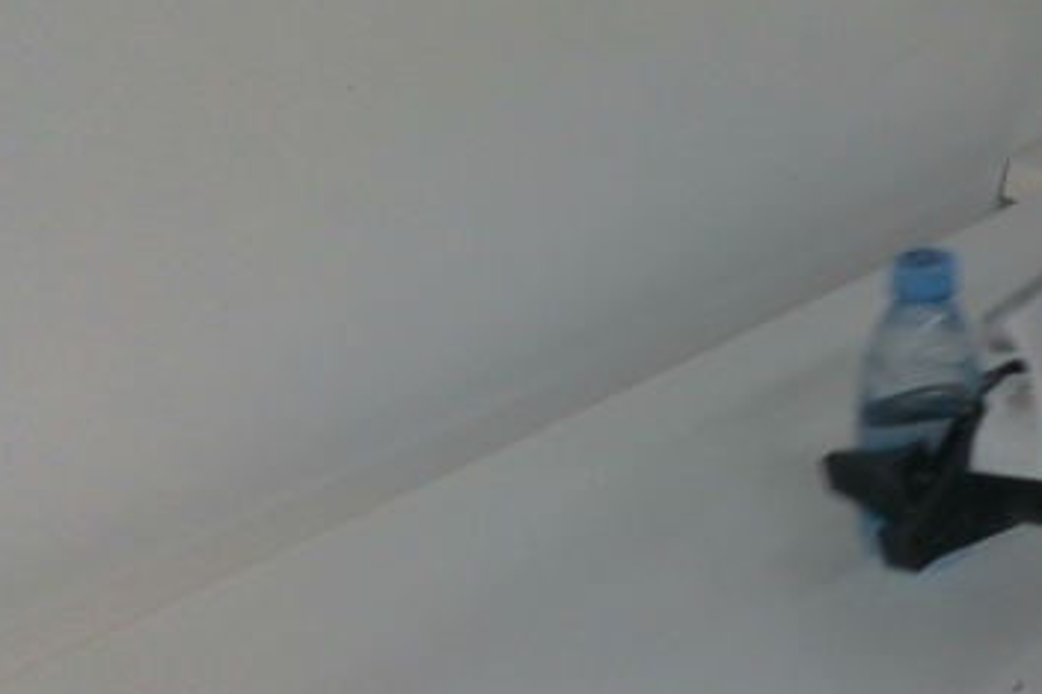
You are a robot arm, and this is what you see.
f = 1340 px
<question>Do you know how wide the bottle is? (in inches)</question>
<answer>2.0</answer>
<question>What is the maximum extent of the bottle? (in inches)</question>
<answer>3.6</answer>
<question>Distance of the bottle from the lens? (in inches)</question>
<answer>25.4</answer>
